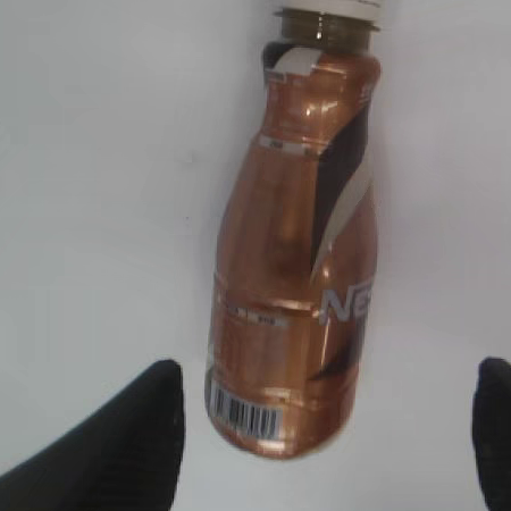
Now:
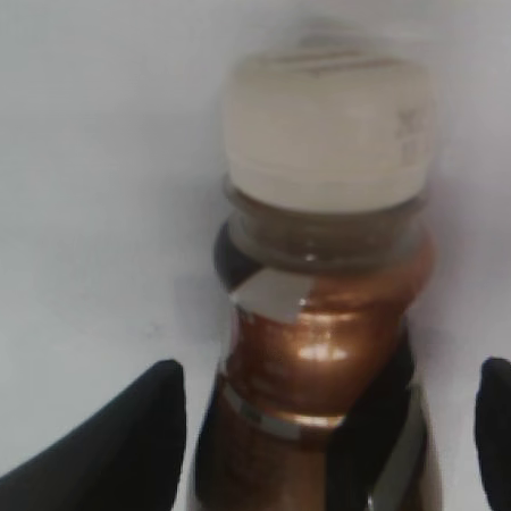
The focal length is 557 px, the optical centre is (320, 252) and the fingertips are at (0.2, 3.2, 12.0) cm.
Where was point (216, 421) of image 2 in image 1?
[250, 164]
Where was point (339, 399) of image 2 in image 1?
[327, 132]
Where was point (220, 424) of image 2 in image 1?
[254, 162]
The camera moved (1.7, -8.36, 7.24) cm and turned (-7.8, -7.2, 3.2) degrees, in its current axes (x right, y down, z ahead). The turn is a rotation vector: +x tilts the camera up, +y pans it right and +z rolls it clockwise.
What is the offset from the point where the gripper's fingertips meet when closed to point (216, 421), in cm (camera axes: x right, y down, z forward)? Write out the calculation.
In image 1: (250, 164)
Lens distortion: small
With the camera's turn undone = (250, 164) rotated by (7.8, 7.2, -3.2) degrees = (312, 87)
Disparity in y = 87 - 421 = -334 px
Pixels from centre = 87 - 252 = -165 px
Depth = (focal length · move down - pixels from centre · move ahead) / disparity = (557 · (-8.36) - (-165) · 7.24) / (-334) = (-4656.52 - (-1194.6)) / (-334) = -3461.92 / (-334) = 10.4 cm
Right of the camera = (x - centre x) · depth / focal length = (216 - 320) · 10.4 / 557 = -1.9 cm
Down from the camera = (y - centre y) · depth / focal length = (421 - 252) · 10.4 / 557 = 3.2 cm
Offset = (right, down, depth) - fingertips = (-1.9, 3.2, 10.4) - (0.2, 3.2, 12.0) = (-2.1, 0.0, -1.6) cm
Between the fingers? maybe
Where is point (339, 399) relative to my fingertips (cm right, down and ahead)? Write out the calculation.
In image 1: (327, 132)
Lens distortion: small
With the camera's turn undone = (327, 132) rotated by (7.8, 7.2, -3.2) degrees = (390, 46)
Disparity in y = 46 - 399 = -353 px
Pixels from centre = 46 - 252 = -206 px
Depth = (focal length · move down - pixels from centre · move ahead) / disparity = (557 · (-8.36) - (-206) · 7.24) / (-353) = (-4656.52 - (-1491.44)) / (-353) = -3165.08 / (-353) = 9.0 cm
Right of the camera = (x - centre x) · depth / focal length = (339 - 320) · 9.0 / 557 = 0.3 cm
Down from the camera = (y - centre y) · depth / focal length = (399 - 252) · 9.0 / 557 = 2.4 cm
Offset = (right, down, depth) - fingertips = (0.3, 2.4, 9.0) - (0.2, 3.2, 12.0) = (0.1, -0.8, -3.0) cm
Between the fingers? no
